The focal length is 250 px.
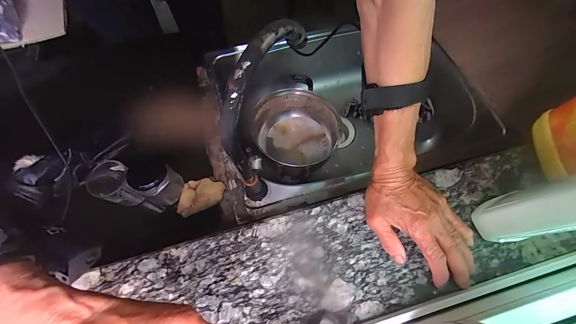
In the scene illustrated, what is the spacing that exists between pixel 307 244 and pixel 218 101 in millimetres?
384

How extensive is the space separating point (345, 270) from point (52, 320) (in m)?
0.257

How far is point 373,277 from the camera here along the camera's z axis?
0.293 m

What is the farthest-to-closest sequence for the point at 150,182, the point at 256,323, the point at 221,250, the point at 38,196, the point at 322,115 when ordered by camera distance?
the point at 322,115 → the point at 38,196 → the point at 150,182 → the point at 221,250 → the point at 256,323

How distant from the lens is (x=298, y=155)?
0.673 m

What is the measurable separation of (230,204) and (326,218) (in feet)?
0.681

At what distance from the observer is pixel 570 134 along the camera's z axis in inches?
11.70

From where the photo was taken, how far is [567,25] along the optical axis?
70.9cm

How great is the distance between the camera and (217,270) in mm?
299

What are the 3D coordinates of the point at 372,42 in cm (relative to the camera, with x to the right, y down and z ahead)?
(8.5, -12.0, 25.1)

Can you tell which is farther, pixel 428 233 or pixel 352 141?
pixel 352 141

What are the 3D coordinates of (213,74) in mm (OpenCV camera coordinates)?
(-173, -204, 582)

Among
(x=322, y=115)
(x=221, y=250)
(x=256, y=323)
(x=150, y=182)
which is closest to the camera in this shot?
(x=256, y=323)

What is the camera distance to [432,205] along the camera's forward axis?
29.1 cm

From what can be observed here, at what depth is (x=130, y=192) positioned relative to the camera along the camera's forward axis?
47.1 cm

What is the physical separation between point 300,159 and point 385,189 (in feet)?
1.242

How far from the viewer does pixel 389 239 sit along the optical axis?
0.956 ft

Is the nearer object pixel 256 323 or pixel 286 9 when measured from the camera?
pixel 256 323

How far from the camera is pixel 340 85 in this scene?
2.476 feet

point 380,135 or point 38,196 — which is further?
point 38,196

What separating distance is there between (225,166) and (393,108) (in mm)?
329

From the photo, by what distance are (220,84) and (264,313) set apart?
46.8cm

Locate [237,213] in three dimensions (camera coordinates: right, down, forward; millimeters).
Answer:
(-91, 94, 456)
